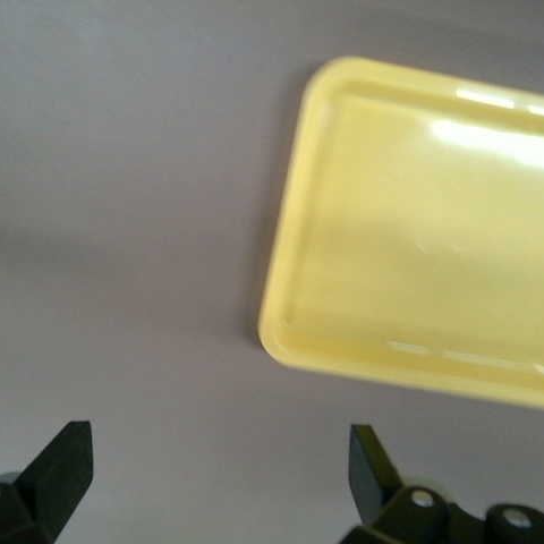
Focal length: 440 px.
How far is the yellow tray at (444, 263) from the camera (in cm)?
38.0
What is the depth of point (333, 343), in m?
0.423
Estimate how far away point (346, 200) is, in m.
0.386
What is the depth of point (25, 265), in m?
0.408
